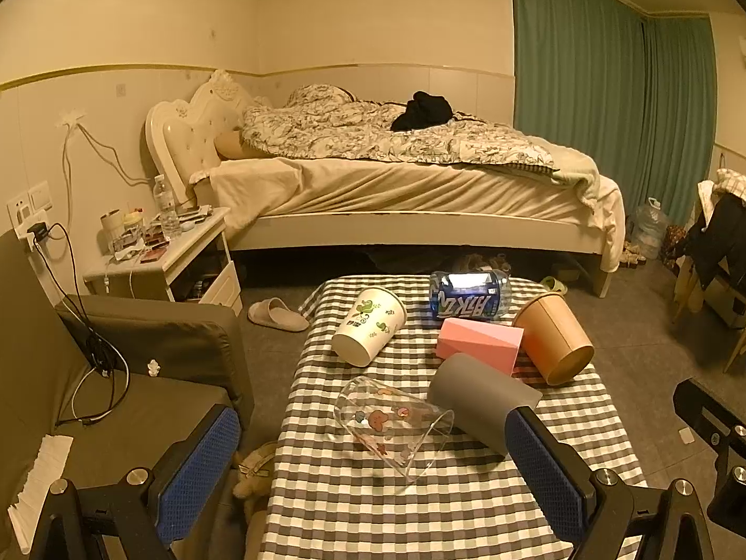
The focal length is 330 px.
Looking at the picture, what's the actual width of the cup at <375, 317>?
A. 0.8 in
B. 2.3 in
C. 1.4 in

B. 2.3 in

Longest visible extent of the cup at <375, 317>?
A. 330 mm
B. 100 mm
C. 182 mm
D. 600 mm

B. 100 mm

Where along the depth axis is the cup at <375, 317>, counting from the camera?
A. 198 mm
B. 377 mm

B. 377 mm

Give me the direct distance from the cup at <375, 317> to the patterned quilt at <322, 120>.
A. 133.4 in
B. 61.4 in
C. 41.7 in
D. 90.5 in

B. 61.4 in

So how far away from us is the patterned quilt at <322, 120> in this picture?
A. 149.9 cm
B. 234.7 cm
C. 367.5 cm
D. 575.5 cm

A. 149.9 cm

